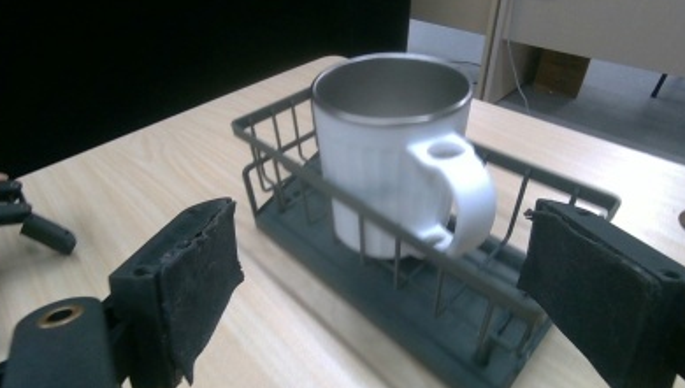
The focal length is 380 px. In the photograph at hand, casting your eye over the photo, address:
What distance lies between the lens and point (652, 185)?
0.355m

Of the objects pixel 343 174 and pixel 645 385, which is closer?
pixel 645 385

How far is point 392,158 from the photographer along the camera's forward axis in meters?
0.184

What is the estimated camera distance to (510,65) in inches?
66.66

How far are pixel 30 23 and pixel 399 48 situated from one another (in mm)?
1289

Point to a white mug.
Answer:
(396, 178)

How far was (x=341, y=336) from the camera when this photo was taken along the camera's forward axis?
0.840 ft

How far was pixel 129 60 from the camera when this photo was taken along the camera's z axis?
0.889 m

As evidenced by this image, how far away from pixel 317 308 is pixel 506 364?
4.98 inches

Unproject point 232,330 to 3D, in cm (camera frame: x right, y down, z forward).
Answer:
(-7.5, 9.4, 26.3)

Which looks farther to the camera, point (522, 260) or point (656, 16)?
point (656, 16)

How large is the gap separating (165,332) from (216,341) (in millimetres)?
214

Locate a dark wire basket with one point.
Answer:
(485, 320)

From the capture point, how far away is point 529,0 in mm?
1424

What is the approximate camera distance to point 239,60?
3.656 ft

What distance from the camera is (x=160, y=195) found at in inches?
15.05

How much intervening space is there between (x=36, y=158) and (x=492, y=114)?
0.939 m

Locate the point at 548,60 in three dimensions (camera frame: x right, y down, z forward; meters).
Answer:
(0.965, -0.624, 1.762)

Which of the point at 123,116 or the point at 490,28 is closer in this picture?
the point at 123,116
